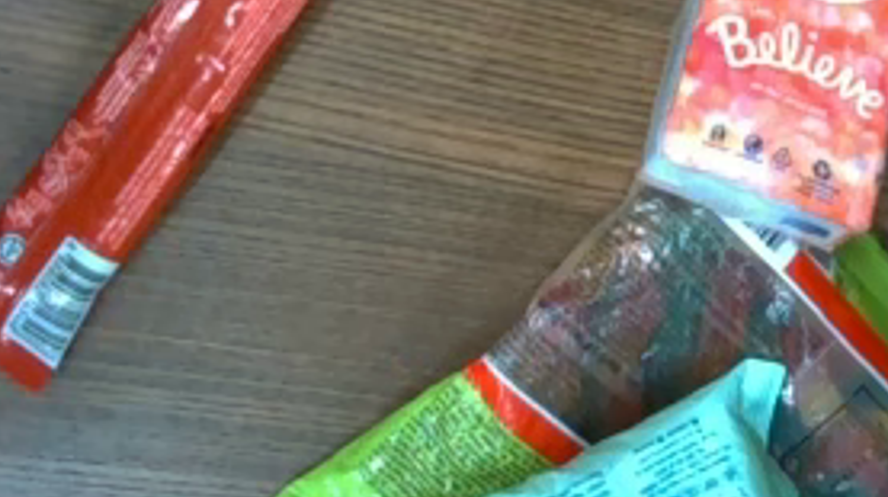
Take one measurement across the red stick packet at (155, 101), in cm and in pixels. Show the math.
Actual size ≈ 2.9 cm
Endpoints: (107, 67), (209, 140)
Size in the image = sqrt((209 - 107)^2 + (140 - 67)^2) = 125 px
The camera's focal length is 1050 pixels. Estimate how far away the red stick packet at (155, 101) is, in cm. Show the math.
Depth = focal length * actual size / size in the image = 1050 * 2.9 / 125 = 24.4 cm
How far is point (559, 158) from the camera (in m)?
0.271
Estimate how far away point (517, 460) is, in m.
0.257
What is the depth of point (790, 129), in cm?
23.2
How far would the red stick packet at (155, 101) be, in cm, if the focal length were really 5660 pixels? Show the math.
Depth = focal length * actual size / size in the image = 5660 * 2.9 / 125 = 131.3 cm
